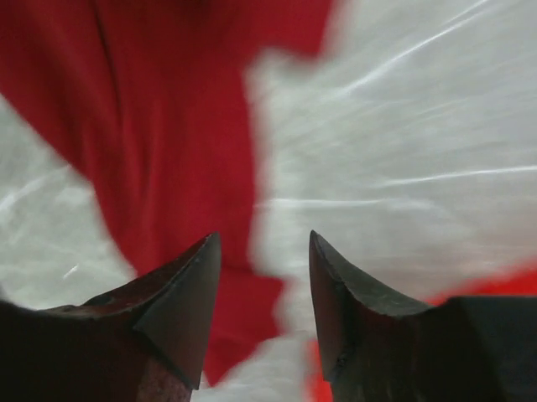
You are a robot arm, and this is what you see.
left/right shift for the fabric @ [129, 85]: Left: 5.1 inches
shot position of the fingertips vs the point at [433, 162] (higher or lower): Lower
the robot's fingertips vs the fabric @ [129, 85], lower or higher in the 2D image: Lower
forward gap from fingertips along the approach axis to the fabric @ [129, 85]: 7.4 inches
